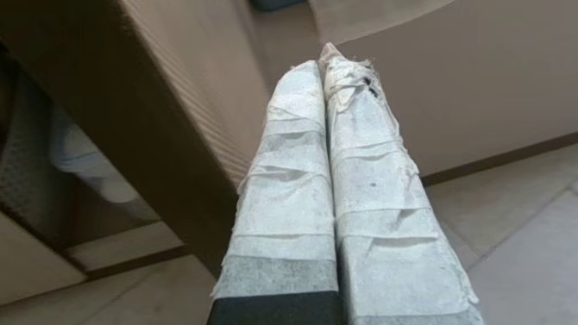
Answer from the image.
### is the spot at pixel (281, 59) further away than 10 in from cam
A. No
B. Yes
B. Yes

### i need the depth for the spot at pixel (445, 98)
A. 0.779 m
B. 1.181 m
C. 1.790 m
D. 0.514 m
A. 0.779 m

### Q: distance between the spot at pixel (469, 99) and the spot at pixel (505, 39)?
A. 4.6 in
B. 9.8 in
A. 4.6 in

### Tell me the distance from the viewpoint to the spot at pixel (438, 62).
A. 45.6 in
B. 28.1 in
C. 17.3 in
B. 28.1 in

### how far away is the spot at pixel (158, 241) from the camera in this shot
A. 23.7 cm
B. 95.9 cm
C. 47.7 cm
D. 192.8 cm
B. 95.9 cm

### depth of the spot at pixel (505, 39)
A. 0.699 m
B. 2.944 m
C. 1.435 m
A. 0.699 m

